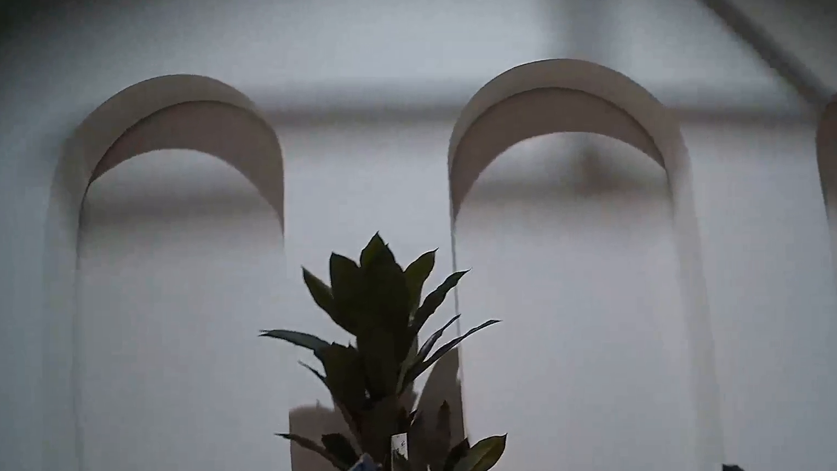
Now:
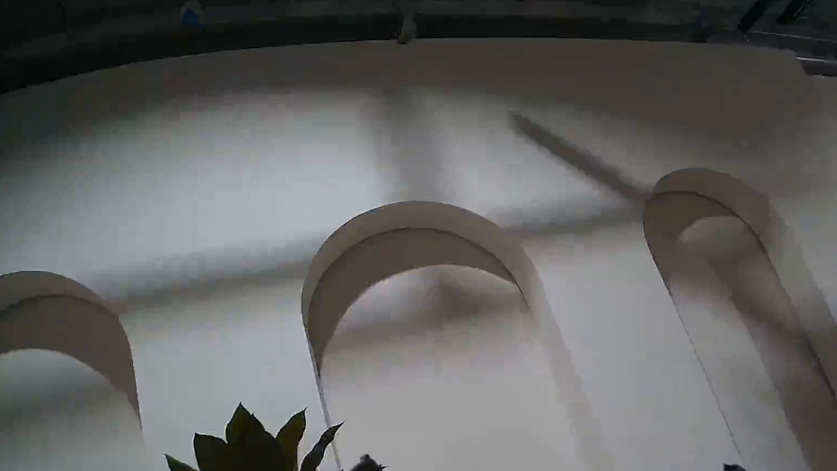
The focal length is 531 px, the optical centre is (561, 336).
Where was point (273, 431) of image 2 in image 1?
[403, 265]
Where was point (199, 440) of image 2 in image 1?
[334, 259]
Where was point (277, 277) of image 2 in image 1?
[429, 116]
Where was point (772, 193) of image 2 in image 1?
out of view
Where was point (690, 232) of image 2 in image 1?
out of view
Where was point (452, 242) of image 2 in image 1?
[607, 111]
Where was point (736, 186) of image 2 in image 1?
out of view
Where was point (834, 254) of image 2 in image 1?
out of view
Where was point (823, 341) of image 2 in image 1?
out of view
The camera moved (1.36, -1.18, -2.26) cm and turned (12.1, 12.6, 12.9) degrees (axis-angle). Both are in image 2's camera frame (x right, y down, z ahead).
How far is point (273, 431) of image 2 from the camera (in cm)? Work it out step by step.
Match in image 1: (403, 265)
Lens distortion: too large to triangulate
Estimated depth ≈ 143.2 cm
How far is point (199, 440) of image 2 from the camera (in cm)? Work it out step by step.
Match in image 1: (334, 259)
Lens distortion: too large to triangulate
Estimated depth ≈ 105.7 cm
